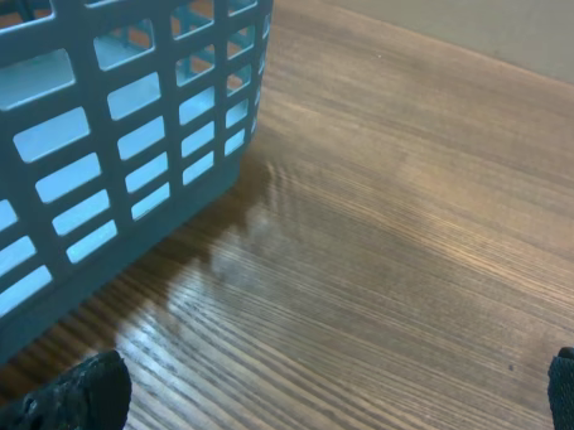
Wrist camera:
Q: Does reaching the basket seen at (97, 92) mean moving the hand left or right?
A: Left.
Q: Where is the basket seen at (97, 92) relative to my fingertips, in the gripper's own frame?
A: Left: 3.6 inches, then up: 2.0 inches, then forward: 3.5 inches.
